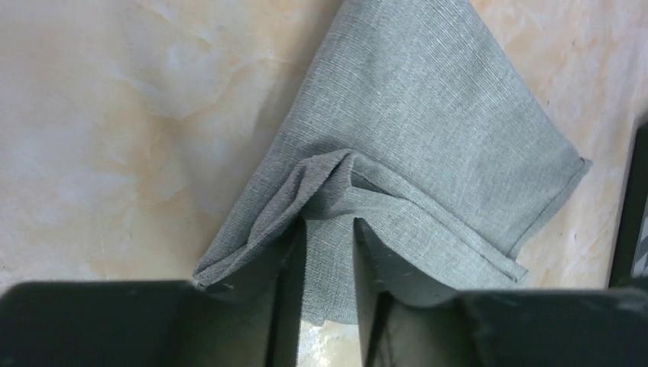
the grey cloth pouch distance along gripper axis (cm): 5
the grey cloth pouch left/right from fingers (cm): right by 5
